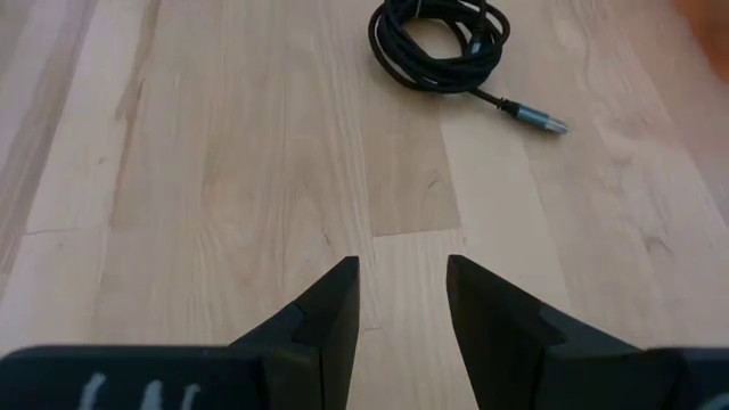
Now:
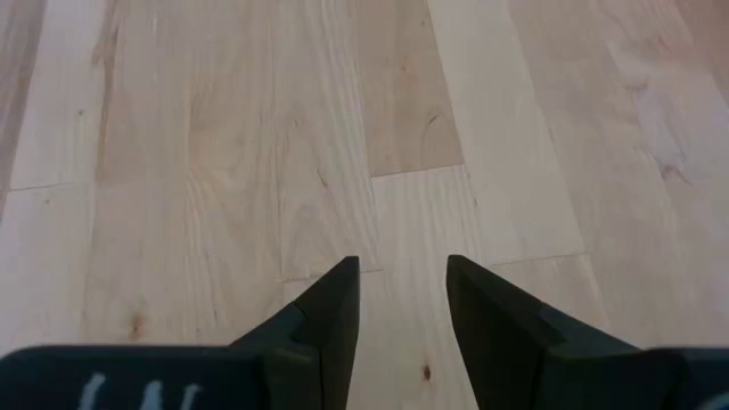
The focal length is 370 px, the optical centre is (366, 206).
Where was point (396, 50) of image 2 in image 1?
[400, 116]
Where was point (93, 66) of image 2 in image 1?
[117, 117]
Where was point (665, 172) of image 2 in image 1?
[649, 243]
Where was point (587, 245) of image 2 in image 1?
[576, 311]
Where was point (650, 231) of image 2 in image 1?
[636, 300]
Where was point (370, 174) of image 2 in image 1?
[372, 234]
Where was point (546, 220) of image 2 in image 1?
[537, 285]
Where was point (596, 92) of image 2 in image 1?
[584, 164]
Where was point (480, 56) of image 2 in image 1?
[477, 125]
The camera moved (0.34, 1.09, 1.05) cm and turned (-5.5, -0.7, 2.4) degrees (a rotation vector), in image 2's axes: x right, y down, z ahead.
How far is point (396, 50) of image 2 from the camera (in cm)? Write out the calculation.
Same point in image 1: (400, 116)
Lens distortion: small
Without the rotation = (400, 116) rotated by (5.5, 0.7, -2.4) degrees = (401, 76)
Shift in y = 76 − 50 = 26 px
Pixels from centre = 76 − 206 = -130 px
Depth = (focal length × move down − pixels from centre × move ahead) ÷ shift = (370 × 1.09 − (-130) × 1.05) ÷ 26 = (403.3 − (-136.5)) ÷ 26 = 539.8 ÷ 26 = 20.8 cm
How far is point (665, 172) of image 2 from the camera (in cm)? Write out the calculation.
Same point in image 1: (649, 243)
Lens distortion: small
Without the rotation = (649, 243) rotated by (5.5, 0.7, -2.4) degrees = (656, 196)
Shift in y = 196 − 172 = 24 px
Pixels from centre = 196 − 206 = -10 px
Depth = (focal length × move down − pixels from centre × move ahead) ÷ shift = (370 × 1.09 − (-10) × 1.05) ÷ 24 = (403.3 − (-10.5)) ÷ 24 = 413.8 ÷ 24 = 17.2 cm
